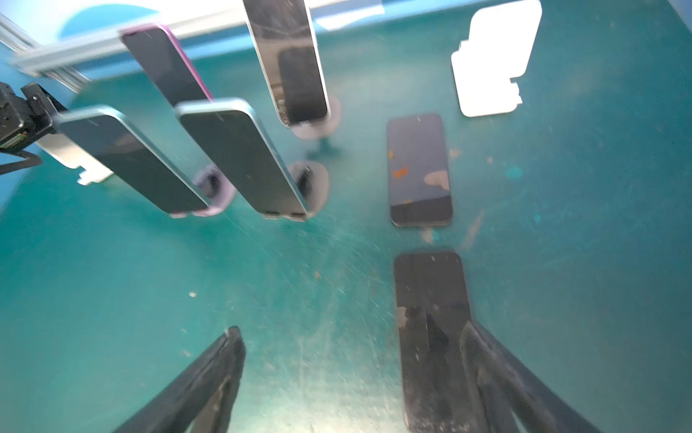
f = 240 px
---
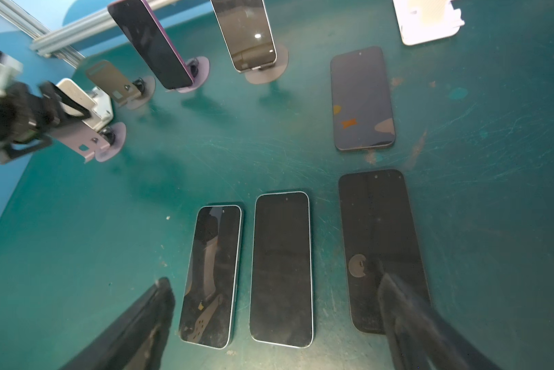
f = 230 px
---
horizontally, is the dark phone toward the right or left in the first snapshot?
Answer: left
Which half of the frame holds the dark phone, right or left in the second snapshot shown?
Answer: right
